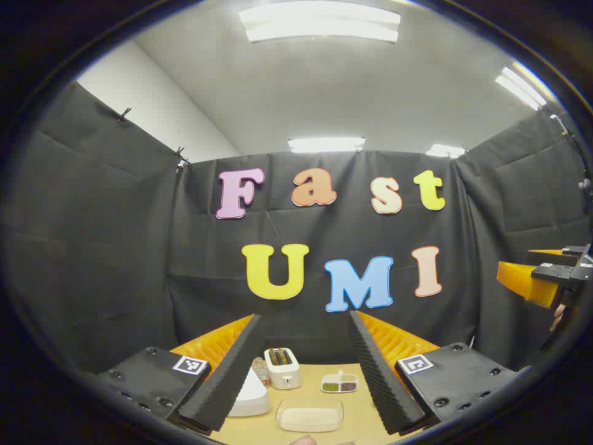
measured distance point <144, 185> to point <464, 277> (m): 1.903
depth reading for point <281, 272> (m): 0.992
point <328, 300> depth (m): 0.931
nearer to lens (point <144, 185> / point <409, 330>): point <409, 330>
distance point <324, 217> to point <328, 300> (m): 0.495
